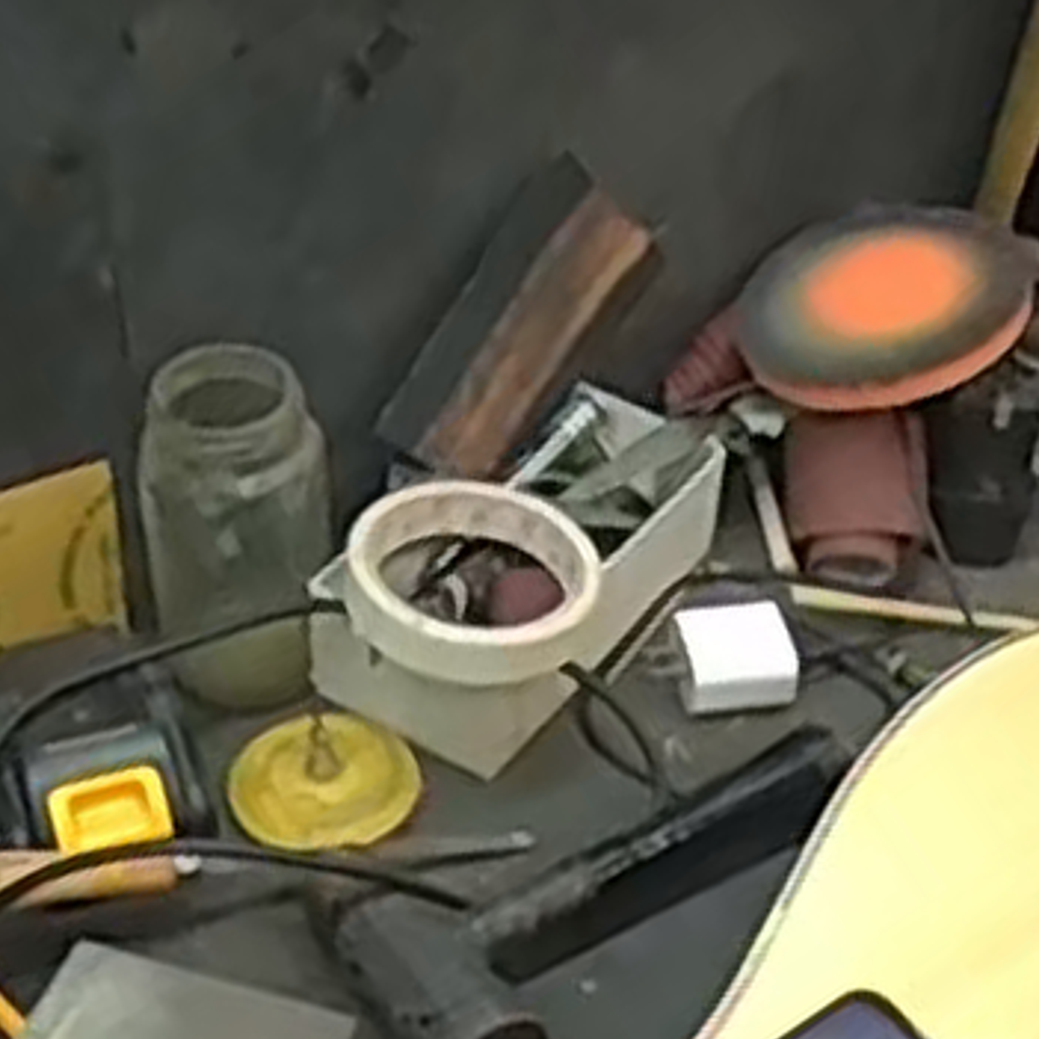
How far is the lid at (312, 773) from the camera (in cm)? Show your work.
Edge pixels: (225, 782), (424, 782)
True size: about 7.5 cm
Apparent size = 424 - 225 = 199 px
Focal length: about 2040 px
Distance = focal length * true size / apparent size = 2040 * 7.5 / 199 = 76.9 cm
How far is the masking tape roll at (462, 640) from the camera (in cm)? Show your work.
Edge pixels: (340, 584), (601, 584)
True size: about 9.8 cm
Apparent size = 601 - 340 = 261 px
Distance = focal length * true size / apparent size = 2040 * 9.8 / 261 = 76.6 cm
